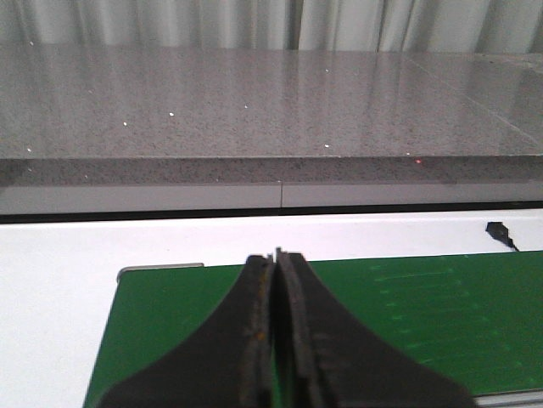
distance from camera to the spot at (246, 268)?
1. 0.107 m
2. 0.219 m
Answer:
1.
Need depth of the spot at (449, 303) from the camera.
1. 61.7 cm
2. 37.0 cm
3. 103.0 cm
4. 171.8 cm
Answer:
2.
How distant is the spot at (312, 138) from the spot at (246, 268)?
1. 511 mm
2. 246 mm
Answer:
1.
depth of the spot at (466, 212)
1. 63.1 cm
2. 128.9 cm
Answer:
1.
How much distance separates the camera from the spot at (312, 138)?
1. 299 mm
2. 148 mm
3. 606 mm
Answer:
3.
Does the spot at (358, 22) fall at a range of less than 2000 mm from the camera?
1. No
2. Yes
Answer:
2.
